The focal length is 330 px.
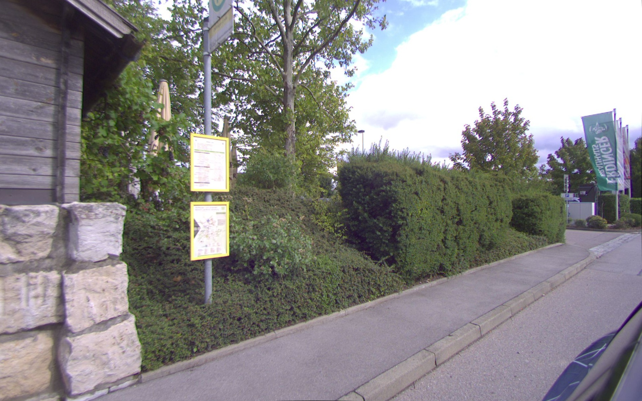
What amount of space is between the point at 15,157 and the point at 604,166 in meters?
25.7

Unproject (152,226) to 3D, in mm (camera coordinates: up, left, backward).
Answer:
(-285, 1633, -3307)

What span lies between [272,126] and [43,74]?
9.01 metres

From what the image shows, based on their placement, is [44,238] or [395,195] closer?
[44,238]

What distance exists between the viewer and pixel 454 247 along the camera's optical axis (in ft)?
18.6

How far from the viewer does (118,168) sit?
12.7 ft

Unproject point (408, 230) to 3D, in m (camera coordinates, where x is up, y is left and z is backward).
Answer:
(-0.45, -1.27, -4.60)

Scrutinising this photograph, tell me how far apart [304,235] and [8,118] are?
287 centimetres

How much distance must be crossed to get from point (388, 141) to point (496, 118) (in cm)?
1864

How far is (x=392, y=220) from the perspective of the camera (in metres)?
4.75

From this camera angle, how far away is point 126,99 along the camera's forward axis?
3.57 metres

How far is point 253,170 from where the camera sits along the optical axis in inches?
223

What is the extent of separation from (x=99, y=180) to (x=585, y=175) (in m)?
34.3

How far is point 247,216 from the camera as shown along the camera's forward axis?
424 centimetres

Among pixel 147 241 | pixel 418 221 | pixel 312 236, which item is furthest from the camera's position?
pixel 418 221

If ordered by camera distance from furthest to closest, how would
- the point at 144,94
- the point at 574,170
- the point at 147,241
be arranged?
the point at 574,170
the point at 144,94
the point at 147,241

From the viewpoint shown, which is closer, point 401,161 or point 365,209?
point 365,209

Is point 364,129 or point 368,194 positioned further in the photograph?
point 364,129

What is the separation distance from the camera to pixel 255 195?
15.3 feet

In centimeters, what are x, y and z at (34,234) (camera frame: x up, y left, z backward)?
(-24, 183, -215)

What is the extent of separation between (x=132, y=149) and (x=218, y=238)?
1522mm

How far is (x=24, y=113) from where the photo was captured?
2.40 m

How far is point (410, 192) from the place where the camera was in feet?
15.1
